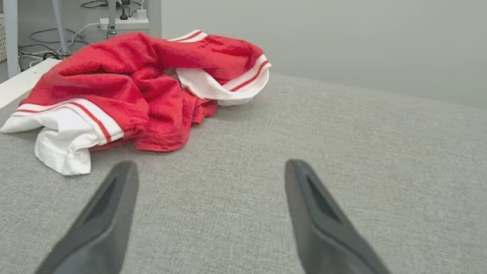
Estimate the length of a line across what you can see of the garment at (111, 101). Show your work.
Physical span: about 27.0 cm
Endpoints: (2, 131), (268, 60)
Apparent span = sqrt((268 - 2)^2 + (131 - 60)^2) = 275 px
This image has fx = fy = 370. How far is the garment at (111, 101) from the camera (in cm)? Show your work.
Depth = focal length * physical span / apparent span = 370 * 27.0 / 275 = 36.3 cm
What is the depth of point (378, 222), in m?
0.268
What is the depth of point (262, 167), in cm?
31.5
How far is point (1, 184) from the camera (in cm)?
29.5
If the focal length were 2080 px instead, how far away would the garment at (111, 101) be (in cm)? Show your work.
Depth = focal length * physical span / apparent span = 2080 * 27.0 / 275 = 204.2 cm
